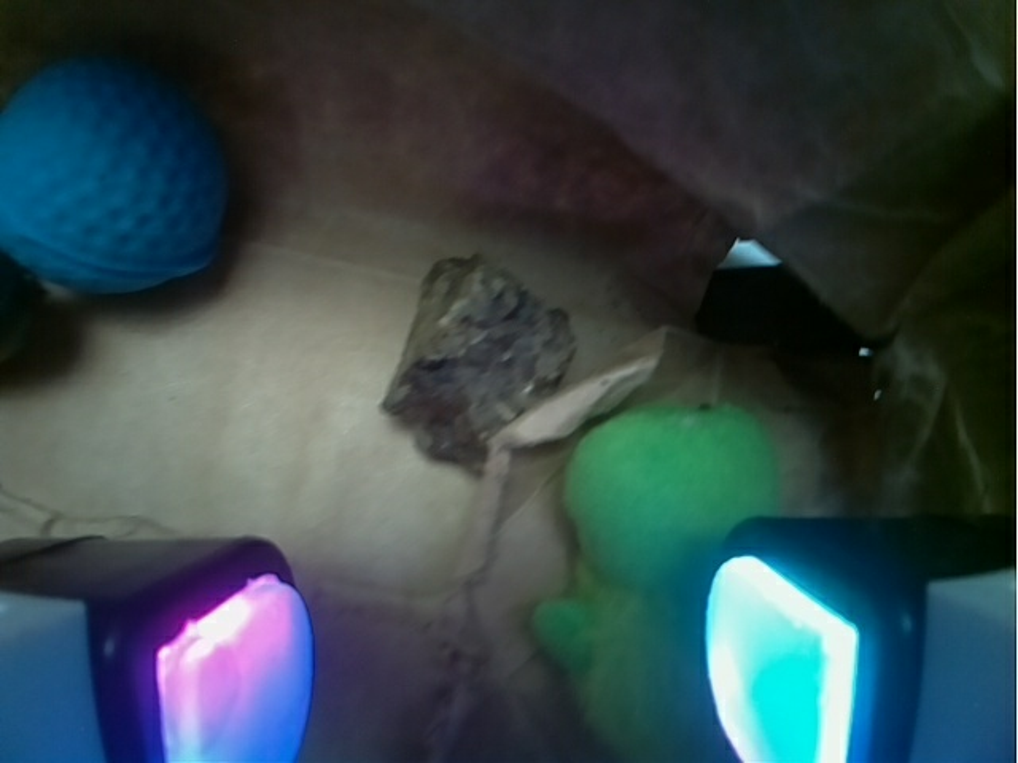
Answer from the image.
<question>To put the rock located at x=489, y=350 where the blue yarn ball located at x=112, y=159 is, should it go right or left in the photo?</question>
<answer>left</answer>
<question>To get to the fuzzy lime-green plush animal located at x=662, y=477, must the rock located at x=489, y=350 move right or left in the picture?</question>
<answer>right</answer>
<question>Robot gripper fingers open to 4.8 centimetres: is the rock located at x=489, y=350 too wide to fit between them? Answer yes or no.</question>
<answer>no</answer>
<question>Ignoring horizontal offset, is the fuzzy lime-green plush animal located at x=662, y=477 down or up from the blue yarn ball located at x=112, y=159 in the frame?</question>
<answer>down</answer>
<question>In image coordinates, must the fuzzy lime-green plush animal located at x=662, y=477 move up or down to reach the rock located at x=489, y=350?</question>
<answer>up</answer>
